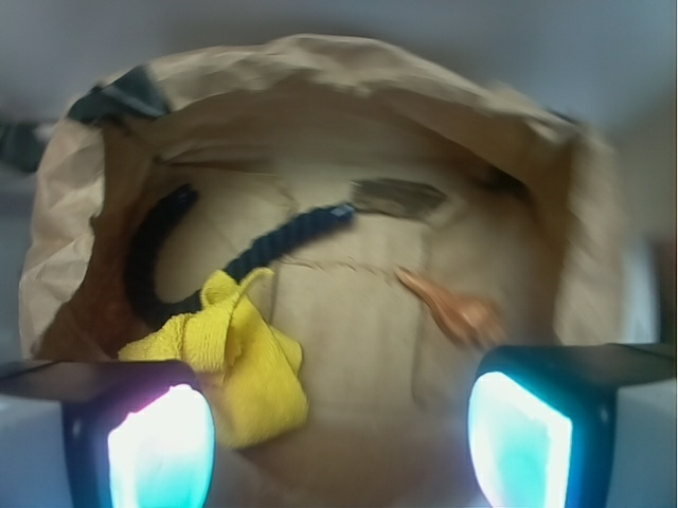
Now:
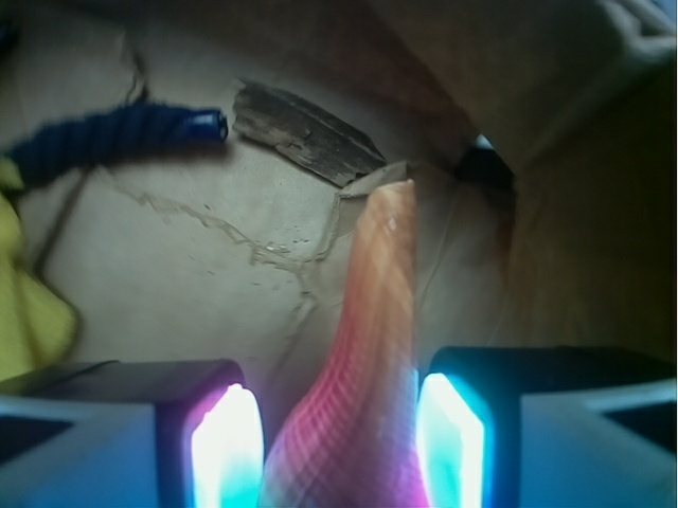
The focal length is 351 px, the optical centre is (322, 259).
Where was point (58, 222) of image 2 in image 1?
[271, 294]
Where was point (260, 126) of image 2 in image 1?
[370, 202]
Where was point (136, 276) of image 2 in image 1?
[324, 311]
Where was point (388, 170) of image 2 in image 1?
[449, 200]
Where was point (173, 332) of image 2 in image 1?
[356, 338]
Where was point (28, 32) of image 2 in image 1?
[208, 189]
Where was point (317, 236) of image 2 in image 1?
[420, 254]
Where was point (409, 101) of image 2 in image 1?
[449, 156]
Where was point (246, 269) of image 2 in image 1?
[385, 287]
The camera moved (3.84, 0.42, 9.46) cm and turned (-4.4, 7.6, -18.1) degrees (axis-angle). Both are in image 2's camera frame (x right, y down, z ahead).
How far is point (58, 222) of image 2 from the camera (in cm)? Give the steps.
Match in image 1: (271, 294)
Lens distortion: too large to triangulate
Estimated depth ≈ 13.4 cm
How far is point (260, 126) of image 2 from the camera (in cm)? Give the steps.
Match in image 1: (370, 202)
Lens distortion: small
Without the rotation = (370, 202) rotated by (4.4, -7.6, 18.1) degrees = (344, 186)
Parallax in x = 344 − 260 = 84 px
Pixels from centre = 344 − 322 = 22 px
Depth = (focal length × move right − pixels from centre × move ahead) / parallax = (351 × 3.84 − 22 × 9.46) / 84 = (1347.84 − 208.12) / 84 = 1139.72 / 84 = 13.6 cm
